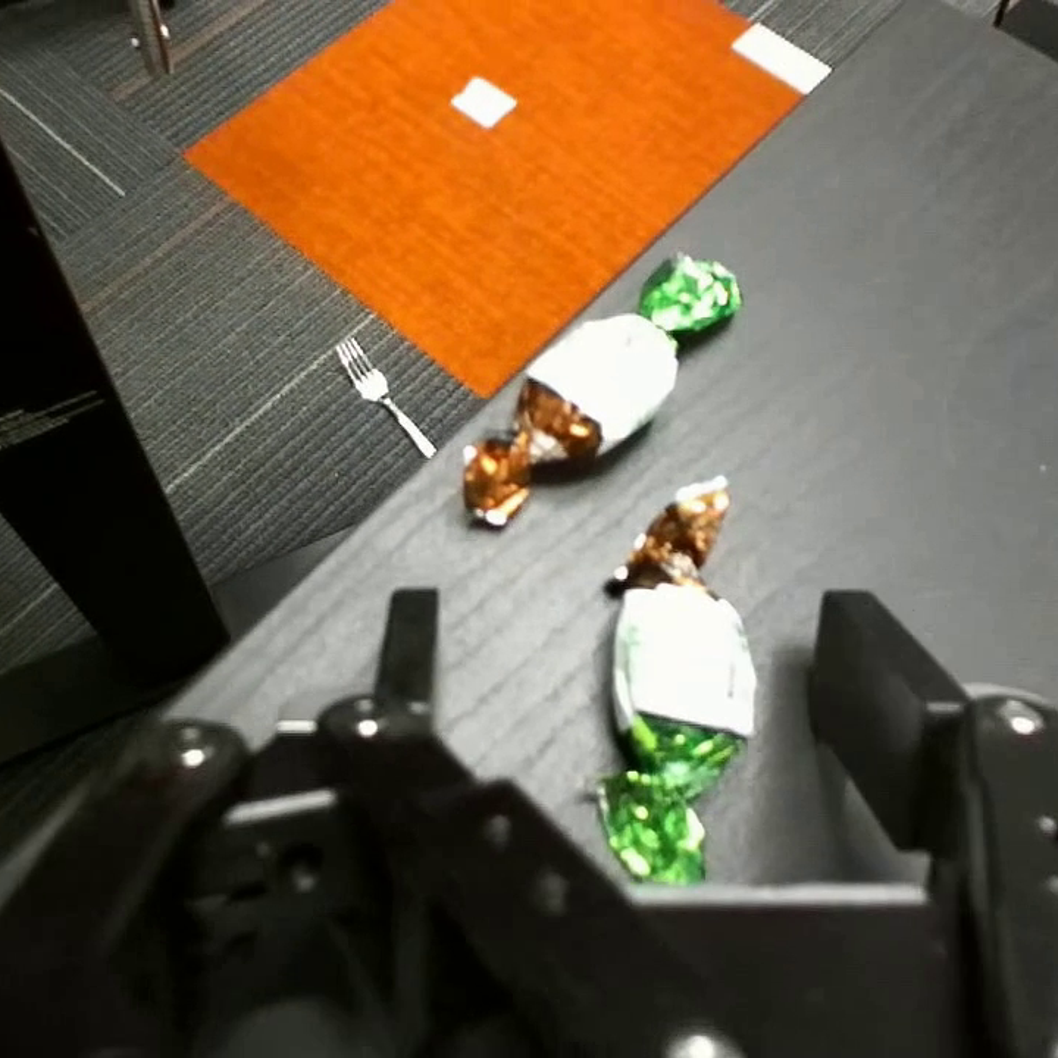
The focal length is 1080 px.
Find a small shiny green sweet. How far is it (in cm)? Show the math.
Pixel: (689, 299)
Opposite edges: (659, 267), (716, 324)
Apparent size = sqrt((716 - 659)^2 + (324 - 267)^2) = 81 px
Physical size ≈ 1.5 cm
Depth = focal length * physical size / apparent size = 1080 * 1.5 / 81 = 20.0 cm
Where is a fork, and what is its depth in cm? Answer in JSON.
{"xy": [369, 384], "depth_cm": 107.2}
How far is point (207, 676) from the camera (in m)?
0.170
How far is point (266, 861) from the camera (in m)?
0.115
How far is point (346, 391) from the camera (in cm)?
106.8
